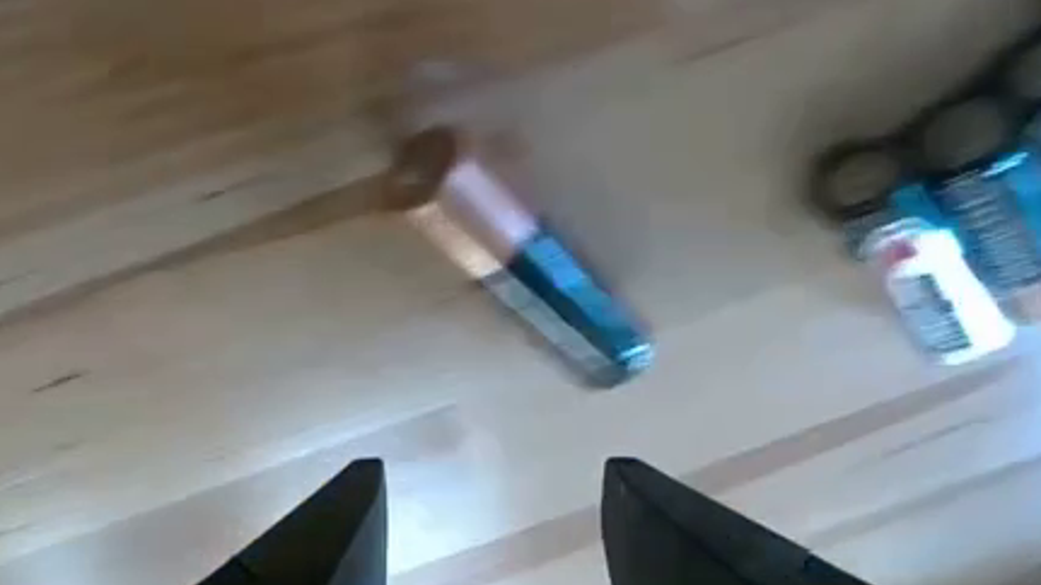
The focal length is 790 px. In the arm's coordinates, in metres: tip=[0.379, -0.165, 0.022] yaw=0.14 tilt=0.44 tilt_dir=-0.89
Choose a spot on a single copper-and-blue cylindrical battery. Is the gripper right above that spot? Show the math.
Single copper-and-blue cylindrical battery: at (530, 296)
Where the gripper would land: (456, 353)
Error right in the picture: about 0.007 m
Error up in the picture: about 0.017 m
Picture right, in the arm's axes = (cos(yaw), sin(yaw)) = (cos(0.14), sin(0.14)) = (0.990, 0.140)
Picture up, in the arm's axes = (-sin(yaw), cos(yaw)) = (-0.140, 0.990)
Move = error right * picture right + error up * picture up = 0.007 * (0.990, 0.140) + 0.017 * (-0.140, 0.990) = (0.005, 0.018) m
New position = tip + move = (0.379, -0.165) + (0.005, 0.018) = (0.384, -0.147) m
Distance to move = sqrt(0.005^2 + 0.018^2) = 0.019 m
Lined up (within 0.02 m)? 0.019 < 0.02, so yes
